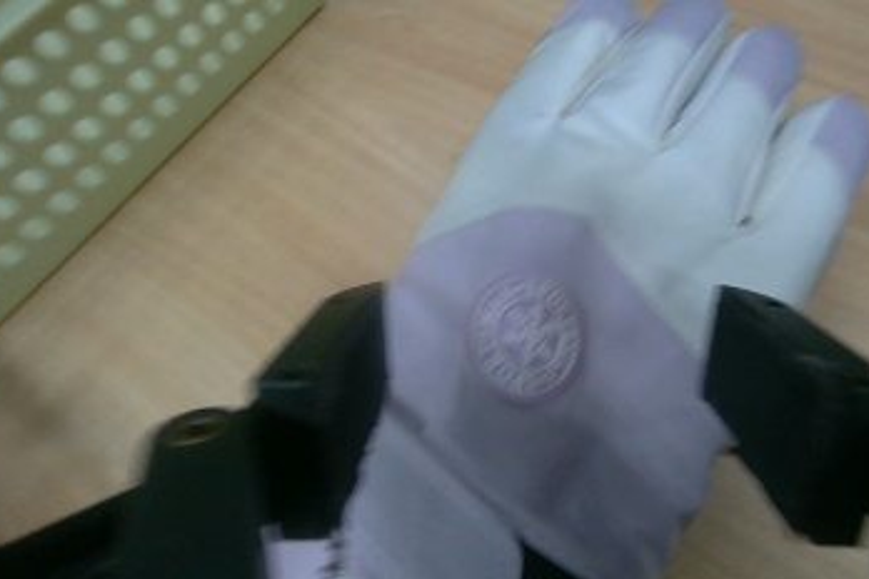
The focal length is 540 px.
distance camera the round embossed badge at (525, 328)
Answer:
126mm
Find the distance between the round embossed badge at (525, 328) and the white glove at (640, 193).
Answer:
47mm
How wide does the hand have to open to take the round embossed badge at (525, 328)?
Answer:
27mm
